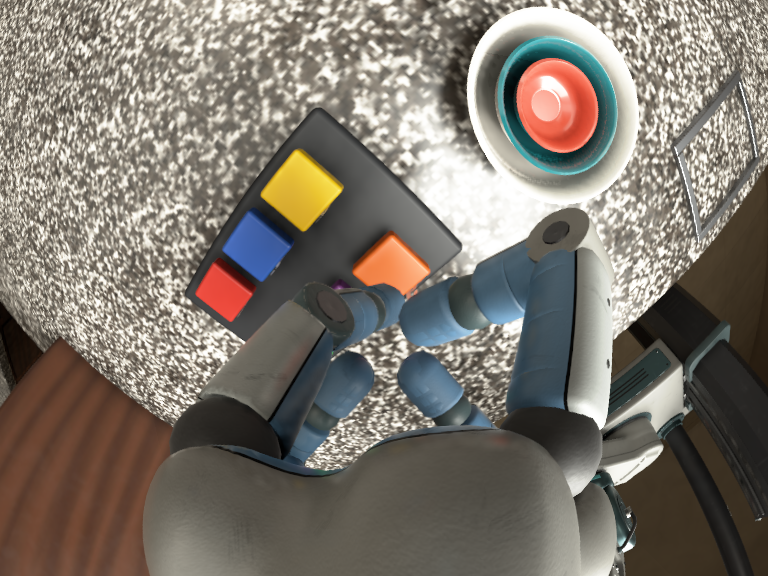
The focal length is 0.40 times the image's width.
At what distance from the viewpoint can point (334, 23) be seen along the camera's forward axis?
0.16 meters

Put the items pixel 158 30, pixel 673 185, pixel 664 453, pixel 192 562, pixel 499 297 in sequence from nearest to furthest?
pixel 192 562, pixel 499 297, pixel 158 30, pixel 673 185, pixel 664 453

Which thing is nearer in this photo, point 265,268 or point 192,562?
point 192,562

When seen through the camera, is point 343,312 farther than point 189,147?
No

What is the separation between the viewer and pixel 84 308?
28.6cm

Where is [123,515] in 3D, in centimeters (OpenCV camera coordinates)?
(-37.4, 32.6, 24.2)

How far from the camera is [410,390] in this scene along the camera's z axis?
12.6 centimetres

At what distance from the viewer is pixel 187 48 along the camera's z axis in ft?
0.52

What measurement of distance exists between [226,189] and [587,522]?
0.923 ft

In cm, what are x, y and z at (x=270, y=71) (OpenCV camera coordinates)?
(-8.4, -16.0, 17.9)

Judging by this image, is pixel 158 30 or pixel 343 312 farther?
pixel 158 30

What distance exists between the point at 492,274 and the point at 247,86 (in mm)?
222

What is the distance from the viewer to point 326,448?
411 mm

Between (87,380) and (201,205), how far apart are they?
1.336 feet

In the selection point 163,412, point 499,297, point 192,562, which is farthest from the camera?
point 163,412

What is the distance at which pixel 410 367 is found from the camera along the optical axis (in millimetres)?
127

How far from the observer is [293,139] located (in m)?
0.20

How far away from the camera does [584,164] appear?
0.17 meters

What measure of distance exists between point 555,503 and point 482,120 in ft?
0.71

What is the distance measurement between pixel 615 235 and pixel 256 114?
339 millimetres

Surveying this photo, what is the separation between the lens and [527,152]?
0.17 metres

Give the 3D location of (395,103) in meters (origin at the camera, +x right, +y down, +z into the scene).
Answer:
(0.008, -0.133, 0.196)
